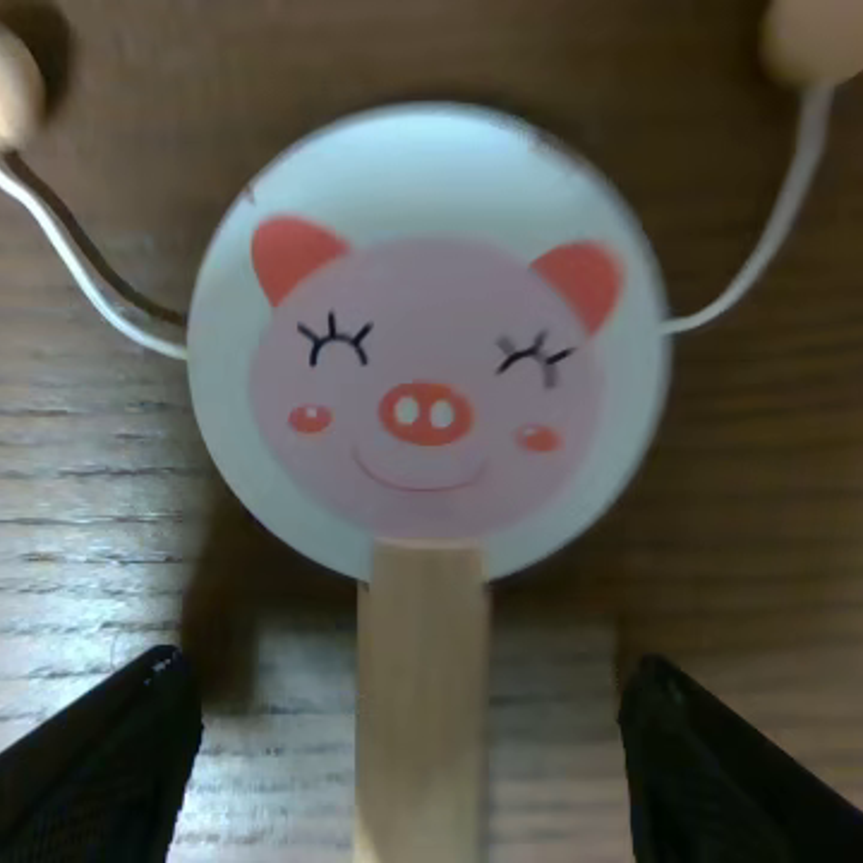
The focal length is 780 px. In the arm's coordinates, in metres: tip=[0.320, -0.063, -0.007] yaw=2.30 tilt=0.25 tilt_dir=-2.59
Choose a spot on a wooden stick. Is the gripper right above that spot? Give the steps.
Wooden stick: at (425, 612)
Spot straight below the gripper: (403, 713)
Error right in the picture ≈ 0.003 m
Error up in the picture ≈ 0.016 m
Picture right, in the arm's axes = (cos(yaw), sin(yaw)) = (cos(2.30), sin(2.30)) = (-0.666, 0.746)
Picture up, in the arm's axes = (-sin(yaw), cos(yaw)) = (-0.746, -0.666)
Move = error right × picture right + error up × picture up = 0.003 × (-0.666, 0.746) + 0.016 × (-0.746, -0.666) = (-0.014, -0.008) m
Target = tip + move = (0.320, -0.063) + (-0.014, -0.008) = (0.306, -0.071) m
Length of the move = √((-0.014)² + (-0.008)²) = 0.016 m
Lined up (within 0.02 m)? 0.016 < 0.02, so yes
